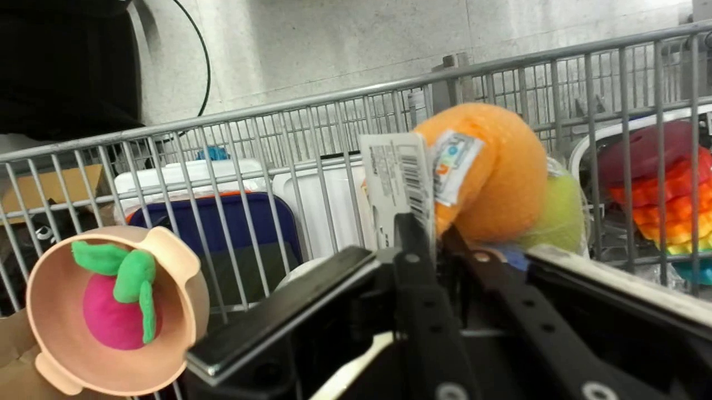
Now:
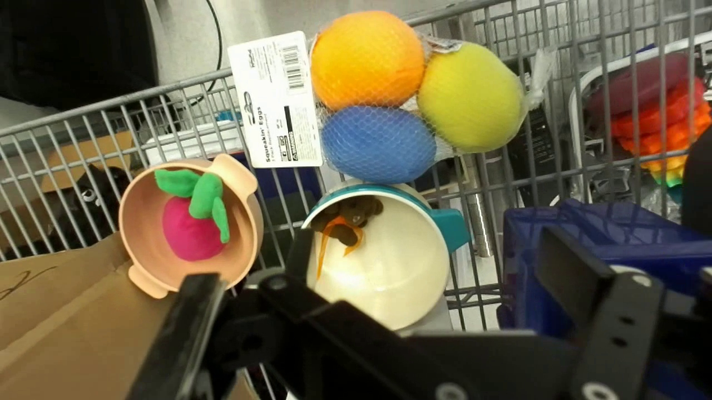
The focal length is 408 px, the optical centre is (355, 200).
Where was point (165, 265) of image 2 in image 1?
[85, 353]
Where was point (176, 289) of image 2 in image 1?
[91, 386]
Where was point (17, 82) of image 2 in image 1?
out of view
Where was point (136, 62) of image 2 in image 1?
[116, 91]
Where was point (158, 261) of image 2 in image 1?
[76, 347]
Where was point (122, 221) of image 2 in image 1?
[30, 299]
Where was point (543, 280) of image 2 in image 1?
on the gripper
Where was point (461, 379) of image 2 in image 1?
on the gripper
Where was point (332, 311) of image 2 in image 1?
on the gripper
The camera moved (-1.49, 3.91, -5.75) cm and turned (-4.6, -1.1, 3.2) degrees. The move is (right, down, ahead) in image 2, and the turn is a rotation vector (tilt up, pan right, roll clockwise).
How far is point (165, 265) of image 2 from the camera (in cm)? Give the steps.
In image 1: (85, 353)
Lens distortion: small
With the camera's turn undone = (85, 353) rotated by (4.6, 1.1, -3.2) degrees = (111, 329)
Shift in y = 329 − 265 = 64 px
Pixels from centre = 329 − 200 = 129 px
Depth = (focal length × move down − pixels from centre × move ahead) / shift = (408 × 3.91 − 129 × (-5.75)) / 64 = (1595.28 − (-741.75)) / 64 = 2337.03 / 64 = 36.5 cm
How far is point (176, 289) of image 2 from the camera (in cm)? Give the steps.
In image 1: (91, 386)
Lens distortion: small
With the camera's turn undone = (91, 386) rotated by (4.6, 1.1, -3.2) degrees = (120, 359)
Shift in y = 359 − 289 = 70 px
Pixels from centre = 359 − 200 = 159 px
Depth = (focal length × move down − pixels from centre × move ahead) / shift = (408 × 3.91 − 159 × (-5.75)) / 70 = (1595.28 − (-914.25)) / 70 = 2509.53 / 70 = 35.9 cm
